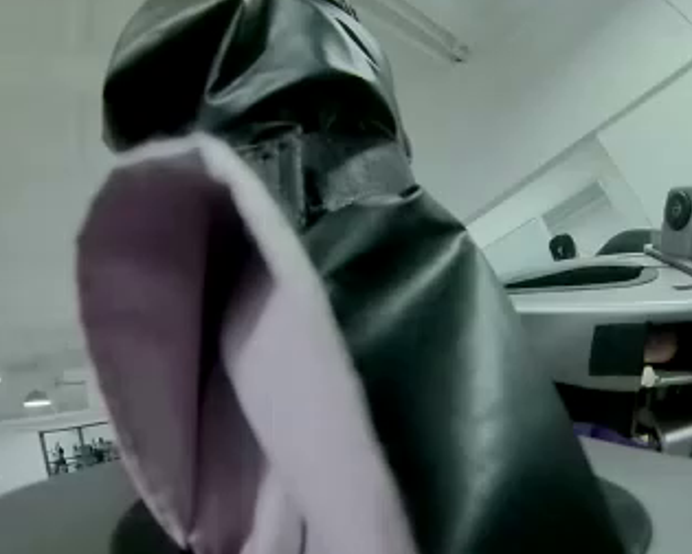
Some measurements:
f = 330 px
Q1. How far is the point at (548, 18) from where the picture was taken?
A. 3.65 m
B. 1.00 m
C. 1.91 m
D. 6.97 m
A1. C.

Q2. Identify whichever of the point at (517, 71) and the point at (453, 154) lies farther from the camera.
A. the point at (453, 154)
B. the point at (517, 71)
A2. A.

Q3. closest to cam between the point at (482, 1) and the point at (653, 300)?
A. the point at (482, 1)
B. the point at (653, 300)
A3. B.

